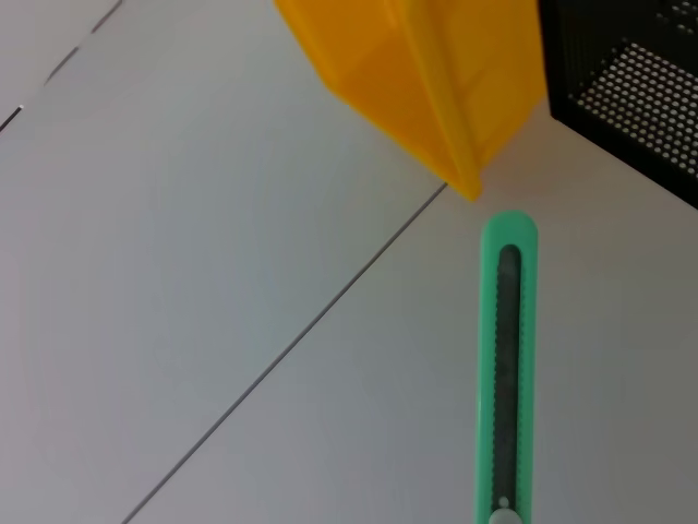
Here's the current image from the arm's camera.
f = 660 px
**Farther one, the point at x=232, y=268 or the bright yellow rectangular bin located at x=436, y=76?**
point at x=232, y=268

